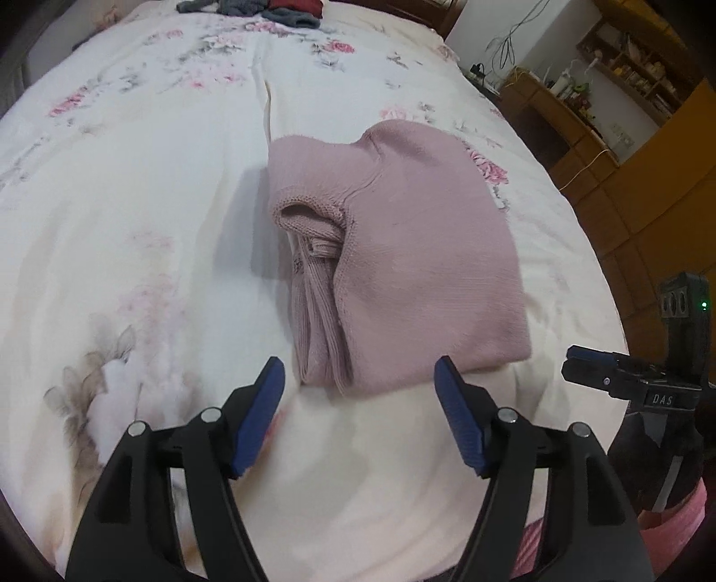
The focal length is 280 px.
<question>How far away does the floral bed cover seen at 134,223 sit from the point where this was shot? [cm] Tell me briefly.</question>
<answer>Maybe 17.0 cm.</answer>
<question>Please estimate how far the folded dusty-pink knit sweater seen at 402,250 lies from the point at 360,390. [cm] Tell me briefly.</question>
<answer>Approximately 9.8 cm.</answer>
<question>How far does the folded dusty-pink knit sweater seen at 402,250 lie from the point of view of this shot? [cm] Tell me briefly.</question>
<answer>Around 18.5 cm.</answer>
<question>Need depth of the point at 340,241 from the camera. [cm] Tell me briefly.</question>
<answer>18.2 cm from the camera.</answer>
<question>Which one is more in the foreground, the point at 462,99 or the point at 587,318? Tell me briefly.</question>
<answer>The point at 587,318, by the look of it.</answer>
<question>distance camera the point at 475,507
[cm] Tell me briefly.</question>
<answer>Maybe 16.5 cm.</answer>
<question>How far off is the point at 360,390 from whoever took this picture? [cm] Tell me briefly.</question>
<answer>It's 17.4 cm away.</answer>
